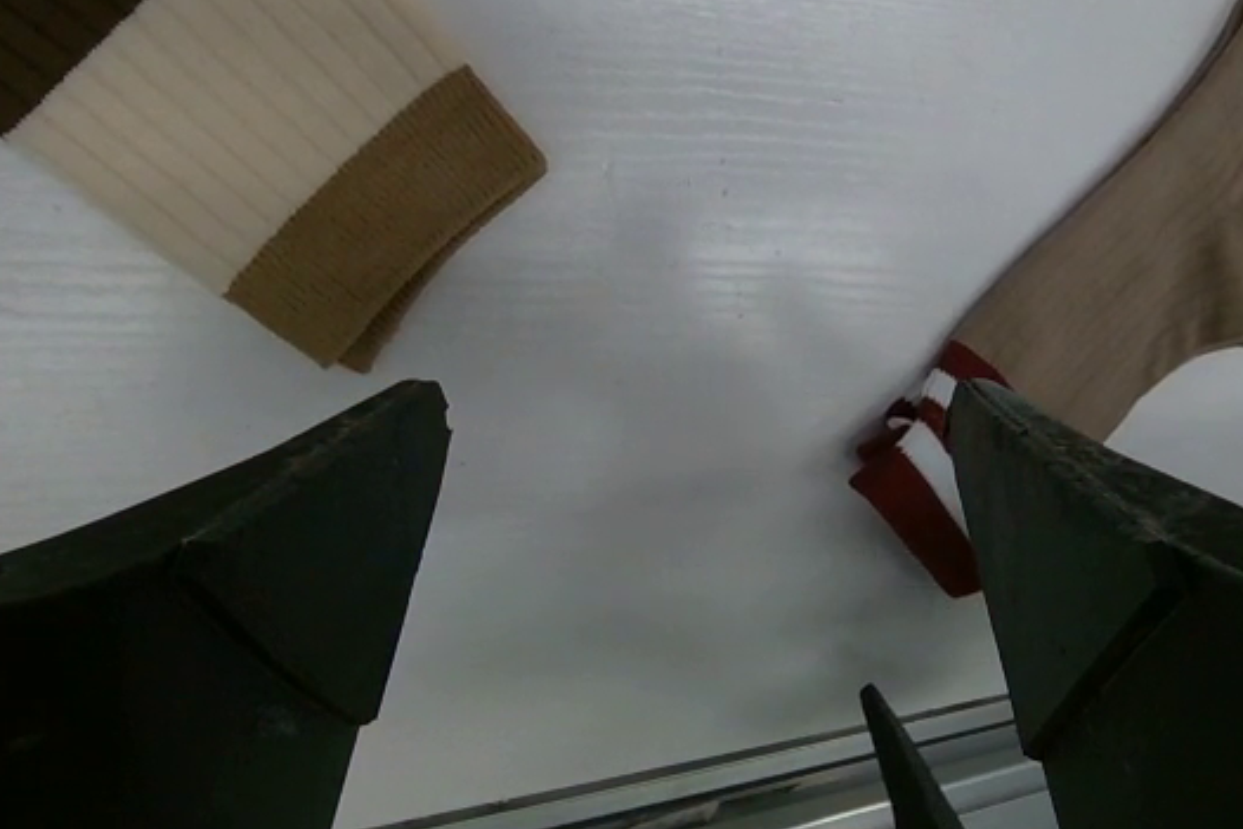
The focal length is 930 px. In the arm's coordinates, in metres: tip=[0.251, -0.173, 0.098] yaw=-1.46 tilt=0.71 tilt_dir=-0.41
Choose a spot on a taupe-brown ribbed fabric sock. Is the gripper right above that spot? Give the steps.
Taupe-brown ribbed fabric sock: pixel (197, 46)
Spot straight below the gripper: (564, 268)
Offset right in the picture ≈ -0.072 m
Offset up in the picture ≈ 0.055 m
Picture right, in the arm's axes = (cos(yaw), sin(yaw)) = (cos(-1.46), sin(-1.46)) = (0.111, -0.994)
Picture up, in the arm's axes = (-sin(yaw), cos(yaw)) = (0.994, 0.111)
Move = offset right × picture right + offset up × picture up = -0.072 × (0.111, -0.994) + 0.055 × (0.994, 0.111) = (0.047, 0.078) m
New position = tip + move = (0.251, -0.173) + (0.047, 0.078) = (0.298, -0.095) m
Length of the move = √(0.047² + 0.078²) = 0.091 m
Lined up (within 0.02 m)? 0.091 ≥ 0.02, so no
